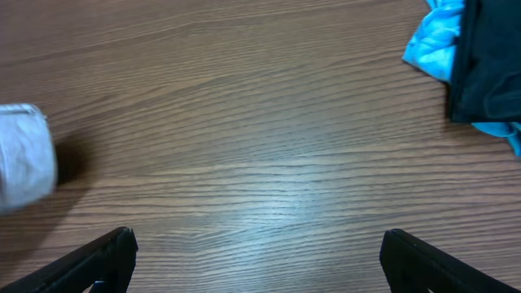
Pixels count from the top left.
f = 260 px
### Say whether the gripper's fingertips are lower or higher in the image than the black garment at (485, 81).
The gripper's fingertips are lower in the image.

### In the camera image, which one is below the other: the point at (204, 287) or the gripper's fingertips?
In the camera image, the point at (204, 287) is below the gripper's fingertips.

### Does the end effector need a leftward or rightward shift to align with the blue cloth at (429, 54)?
Right for the blue cloth at (429, 54).

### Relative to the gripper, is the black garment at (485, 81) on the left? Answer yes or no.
No

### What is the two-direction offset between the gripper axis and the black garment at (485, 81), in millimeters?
It's 203 millimeters right and 26 millimeters up.

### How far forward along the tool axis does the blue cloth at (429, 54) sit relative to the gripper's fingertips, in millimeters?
240 millimeters in the pointing direction.

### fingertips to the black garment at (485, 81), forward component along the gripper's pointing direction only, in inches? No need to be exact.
Close to 7 inches.

